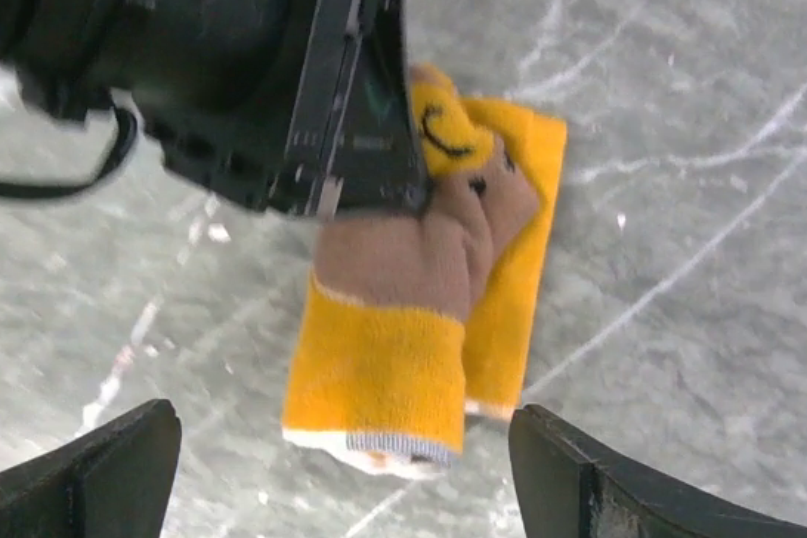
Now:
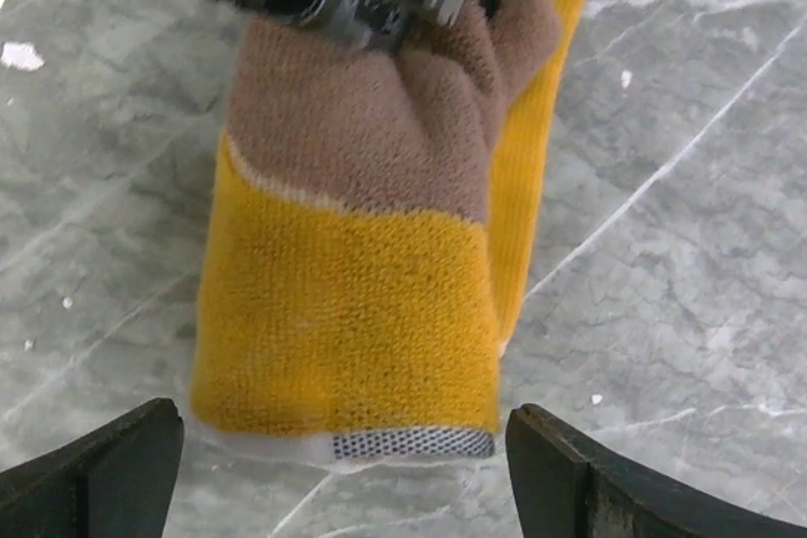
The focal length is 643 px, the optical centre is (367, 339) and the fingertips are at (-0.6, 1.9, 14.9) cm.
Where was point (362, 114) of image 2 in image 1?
[383, 254]
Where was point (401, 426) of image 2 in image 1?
[384, 437]
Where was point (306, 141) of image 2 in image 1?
[348, 268]
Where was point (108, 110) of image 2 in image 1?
[260, 259]
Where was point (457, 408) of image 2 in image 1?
[422, 429]
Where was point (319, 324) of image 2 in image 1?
[343, 369]
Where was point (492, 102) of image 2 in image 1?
[480, 243]
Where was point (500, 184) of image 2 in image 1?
[507, 297]
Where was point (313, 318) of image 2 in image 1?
[340, 366]
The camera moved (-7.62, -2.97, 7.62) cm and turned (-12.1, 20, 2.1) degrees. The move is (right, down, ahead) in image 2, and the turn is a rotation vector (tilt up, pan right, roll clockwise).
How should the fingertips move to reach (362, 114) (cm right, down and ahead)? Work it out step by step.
Match in image 1: (383, 254)
Lens distortion: small
With the camera's turn undone = (383, 254) rotated by (12.1, -20, -2.1) degrees = (138, 103)
Disparity in x = 138 - 362 = -224 px
Pixels from centre = 138 - 367 = -229 px
Depth = (focal length * move right - pixels from centre * move ahead) / disparity = (643 * (-7.62) - (-229) * 7.62) / (-224) = (-4899.66 - (-1744.98)) / (-224) = -3154.68 / (-224) = 14.1 cm
Right of the camera = (x - centre x) * depth / focal length = (362 - 367) * 14.1 / 643 = -0.1 cm
Down from the camera = (y - centre y) * depth / focal length = (114 - 339) * 14.1 / 643 = -4.9 cm
From the fingertips = (right, down, depth) - fingertips = (-0.1, -4.9, 14.1) - (-0.6, 1.9, 14.9) = (0.5, -6.8, -0.8) cm
If I closed now, would that point be between the fingertips? no
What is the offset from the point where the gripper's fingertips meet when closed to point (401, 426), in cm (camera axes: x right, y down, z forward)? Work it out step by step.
Match in image 1: (384, 437)
Lens distortion: small
With the camera's turn undone = (384, 437) rotated by (12.1, -20, -2.1) degrees = (153, 304)
Disparity in x = 153 - 401 = -248 px
Pixels from centre = 153 - 367 = -214 px
Depth = (focal length * move right - pixels from centre * move ahead) / disparity = (643 * (-7.62) - (-214) * 7.62) / (-248) = (-4899.66 - (-1630.68)) / (-248) = -3268.98 / (-248) = 13.2 cm
Right of the camera = (x - centre x) * depth / focal length = (401 - 367) * 13.2 / 643 = 0.7 cm
Down from the camera = (y - centre y) * depth / focal length = (426 - 339) * 13.2 / 643 = 1.8 cm
From the fingertips = (right, down, depth) - fingertips = (0.7, 1.8, 13.2) - (-0.6, 1.9, 14.9) = (1.3, -0.1, -1.7) cm
If I closed now, would that point be between the fingertips? maybe
